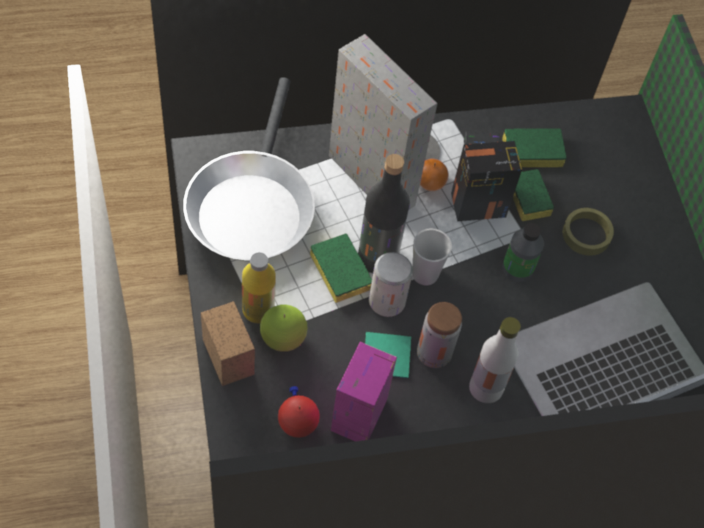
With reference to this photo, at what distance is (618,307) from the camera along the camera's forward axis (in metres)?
2.166

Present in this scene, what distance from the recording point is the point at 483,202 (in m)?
2.205

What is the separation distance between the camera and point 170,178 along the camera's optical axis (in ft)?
9.029

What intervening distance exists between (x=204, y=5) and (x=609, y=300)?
950 mm

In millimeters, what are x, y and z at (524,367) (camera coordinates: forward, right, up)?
(2089, 304, -181)

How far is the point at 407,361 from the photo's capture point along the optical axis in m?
2.086

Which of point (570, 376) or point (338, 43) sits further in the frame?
point (338, 43)

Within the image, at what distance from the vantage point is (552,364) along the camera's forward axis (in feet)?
6.878

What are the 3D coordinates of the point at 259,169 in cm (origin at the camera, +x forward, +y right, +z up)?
(225.9, -17.7, 18.1)

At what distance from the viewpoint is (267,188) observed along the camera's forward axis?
2253mm

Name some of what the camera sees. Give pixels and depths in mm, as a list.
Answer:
- bottle (258,287): 2004 mm

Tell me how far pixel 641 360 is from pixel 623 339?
0.162 feet

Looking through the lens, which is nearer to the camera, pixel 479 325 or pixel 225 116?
pixel 479 325

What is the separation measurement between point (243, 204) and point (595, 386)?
72.4 centimetres

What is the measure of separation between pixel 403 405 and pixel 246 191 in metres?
0.519

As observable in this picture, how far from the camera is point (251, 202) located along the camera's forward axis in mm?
2235

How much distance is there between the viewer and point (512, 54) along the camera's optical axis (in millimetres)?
2579

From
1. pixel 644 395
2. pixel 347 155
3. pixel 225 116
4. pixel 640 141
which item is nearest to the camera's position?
pixel 644 395
